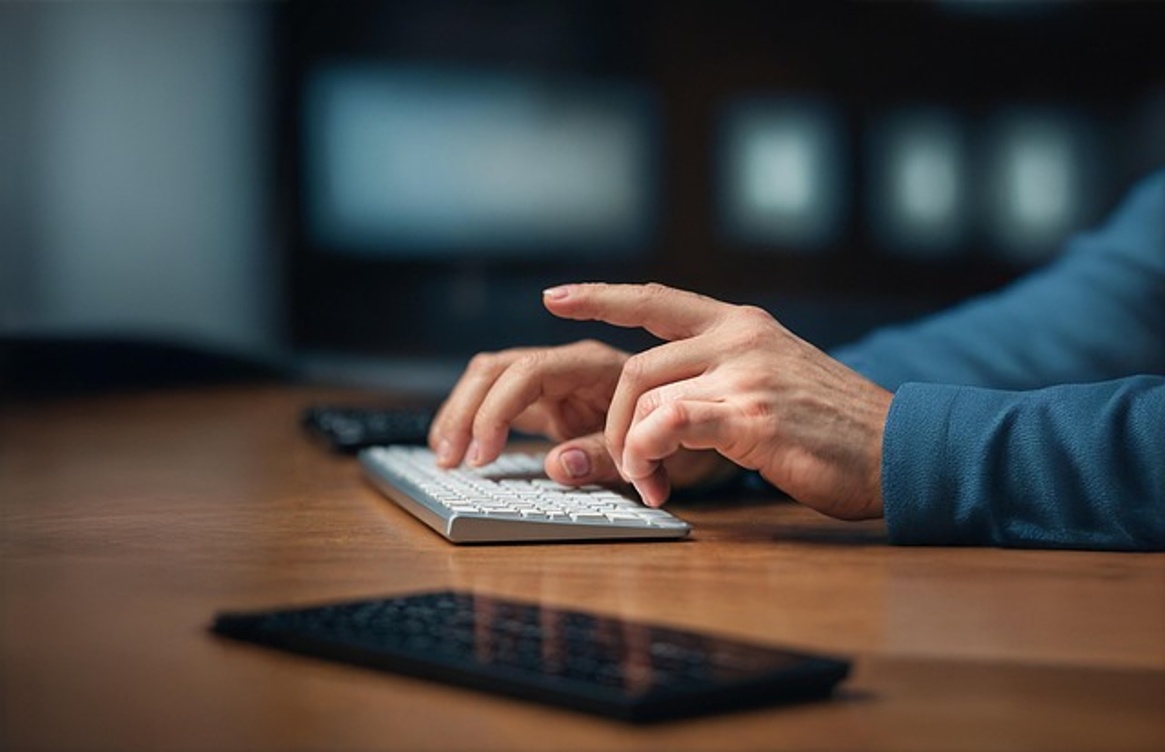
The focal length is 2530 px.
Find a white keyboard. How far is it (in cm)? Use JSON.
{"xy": [510, 501], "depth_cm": 115.9}
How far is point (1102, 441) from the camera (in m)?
1.117
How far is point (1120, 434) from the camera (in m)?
1.120
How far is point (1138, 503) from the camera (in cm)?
111.0
